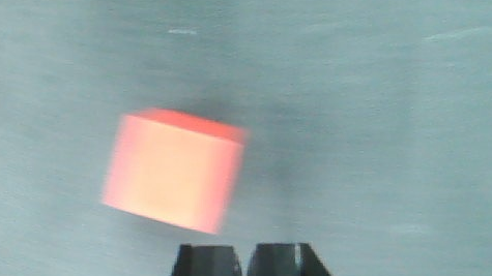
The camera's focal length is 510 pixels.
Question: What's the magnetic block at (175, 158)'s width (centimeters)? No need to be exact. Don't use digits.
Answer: five centimetres

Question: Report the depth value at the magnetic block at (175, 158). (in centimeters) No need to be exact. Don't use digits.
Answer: eighteen centimetres

